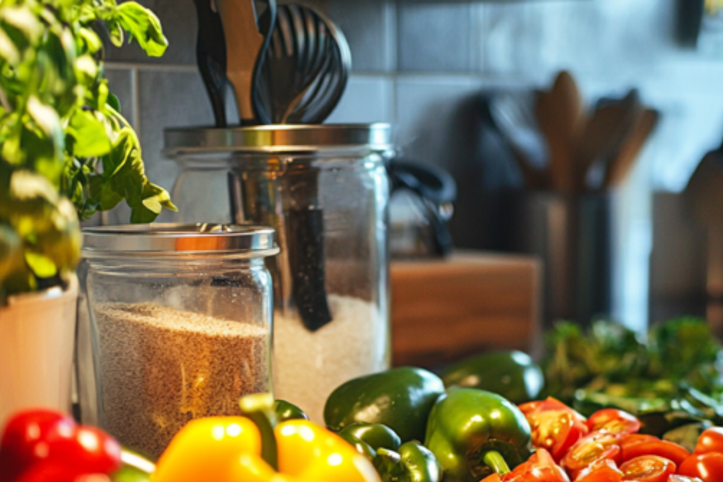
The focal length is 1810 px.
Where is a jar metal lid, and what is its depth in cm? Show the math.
Position in the image: (278, 138)
Opposite edges: (163, 138), (391, 135)
Apparent size = sqrt((391 - 163)**2 + (138 - 135)**2) = 228 px
Actual size ~ 12.0 cm
Depth = focal length * actual size / apparent size = 1810 * 12.0 / 228 = 95.3 cm
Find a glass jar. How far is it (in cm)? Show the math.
Position in the image: (310, 239)
Opposite edges: (259, 127), (359, 374)
Apparent size = sqrt((359 - 259)**2 + (374 - 127)**2) = 266 px
Actual size ~ 14.9 cm
Depth = focal length * actual size / apparent size = 1810 * 14.9 / 266 = 101.4 cm
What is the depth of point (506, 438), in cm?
92.8
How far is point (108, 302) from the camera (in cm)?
87.6
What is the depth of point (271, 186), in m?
0.984
